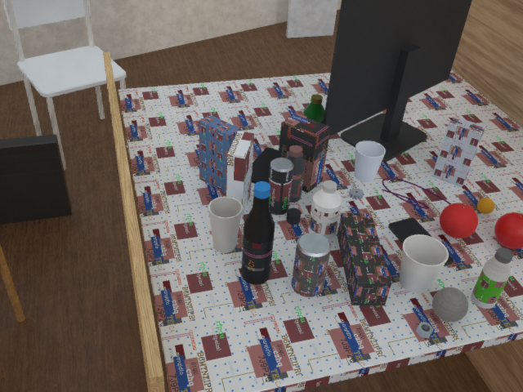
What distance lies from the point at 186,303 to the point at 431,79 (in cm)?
99.6

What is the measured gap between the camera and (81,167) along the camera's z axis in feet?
9.524

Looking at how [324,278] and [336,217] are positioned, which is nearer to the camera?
[324,278]

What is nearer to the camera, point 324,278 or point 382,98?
point 324,278

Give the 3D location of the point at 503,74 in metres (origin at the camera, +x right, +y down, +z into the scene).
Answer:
(0.766, -0.384, 1.717)

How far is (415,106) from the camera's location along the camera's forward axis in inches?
68.26

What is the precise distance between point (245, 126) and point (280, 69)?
2512 millimetres

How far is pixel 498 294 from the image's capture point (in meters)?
1.069

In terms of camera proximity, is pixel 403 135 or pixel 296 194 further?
pixel 403 135

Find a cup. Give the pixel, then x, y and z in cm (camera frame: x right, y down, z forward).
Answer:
(367,163), at (26.4, -8.1, 135.8)

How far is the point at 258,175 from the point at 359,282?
17.89 inches

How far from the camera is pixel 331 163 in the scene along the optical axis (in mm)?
1458

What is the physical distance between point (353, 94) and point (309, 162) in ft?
0.687

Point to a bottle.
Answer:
(492, 279)

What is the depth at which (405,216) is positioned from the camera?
1.303 meters

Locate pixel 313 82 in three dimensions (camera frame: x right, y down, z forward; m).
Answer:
(0.174, -0.379, 1.820)

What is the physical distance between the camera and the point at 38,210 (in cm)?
253.1

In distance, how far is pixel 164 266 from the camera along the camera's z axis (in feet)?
3.711

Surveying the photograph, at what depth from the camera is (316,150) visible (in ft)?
4.210
